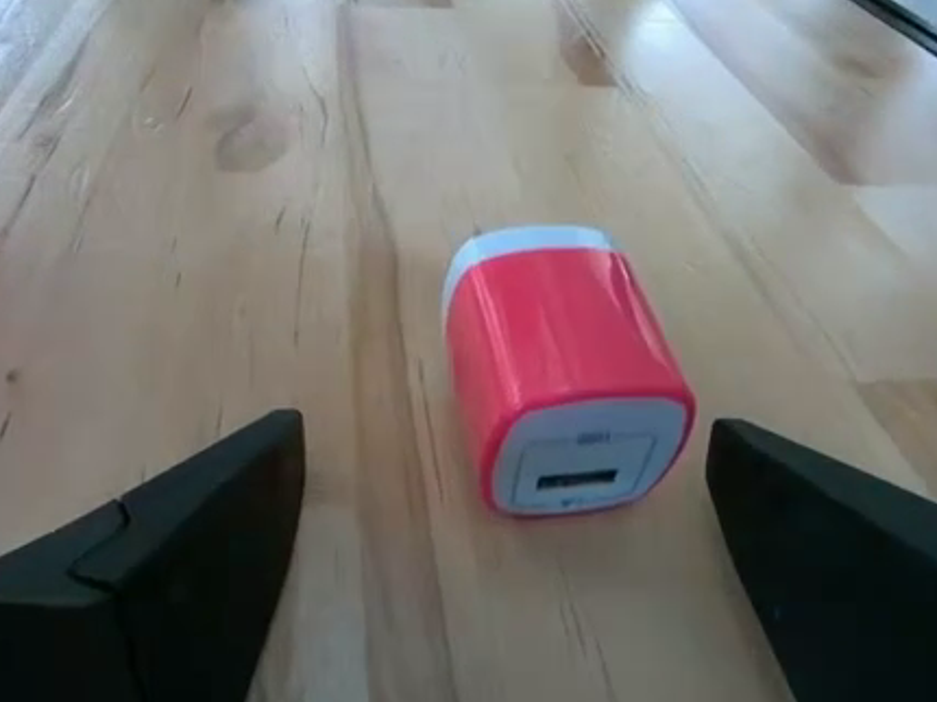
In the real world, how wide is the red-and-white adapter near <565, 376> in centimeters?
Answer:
Approx. 2.9cm.
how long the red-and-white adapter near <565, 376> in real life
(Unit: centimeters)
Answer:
Approx. 4.3cm.
